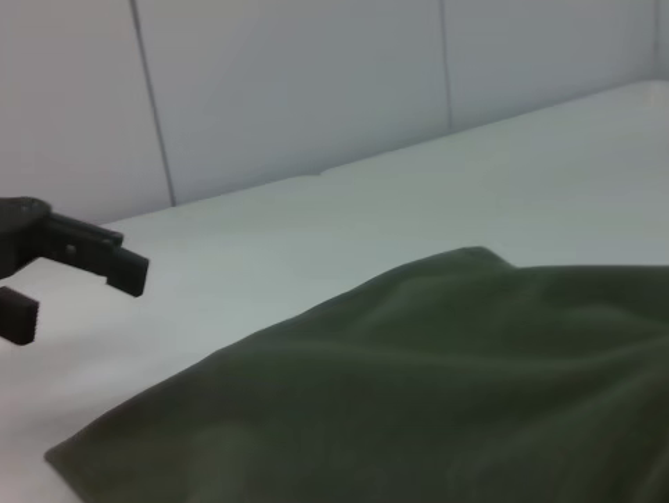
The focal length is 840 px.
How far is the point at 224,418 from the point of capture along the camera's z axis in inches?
15.66

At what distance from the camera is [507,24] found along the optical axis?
3.626 ft

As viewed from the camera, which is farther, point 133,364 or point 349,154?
point 349,154

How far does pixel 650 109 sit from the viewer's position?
104.0cm

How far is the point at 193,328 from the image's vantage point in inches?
21.35

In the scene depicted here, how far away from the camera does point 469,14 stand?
107.2cm

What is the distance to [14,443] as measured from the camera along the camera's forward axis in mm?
425

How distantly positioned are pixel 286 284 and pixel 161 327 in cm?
9.6

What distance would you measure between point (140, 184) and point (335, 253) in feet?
1.04

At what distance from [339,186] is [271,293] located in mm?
312

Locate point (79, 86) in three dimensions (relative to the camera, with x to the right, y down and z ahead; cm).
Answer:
(-24.7, -16.0, 84.5)

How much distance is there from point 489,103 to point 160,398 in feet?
2.62

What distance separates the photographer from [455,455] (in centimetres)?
33.7

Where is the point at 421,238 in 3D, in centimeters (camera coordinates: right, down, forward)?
(6.9, -1.1, 66.6)

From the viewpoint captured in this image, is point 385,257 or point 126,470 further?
point 385,257

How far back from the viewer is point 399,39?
3.361 ft

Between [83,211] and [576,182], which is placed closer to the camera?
[576,182]
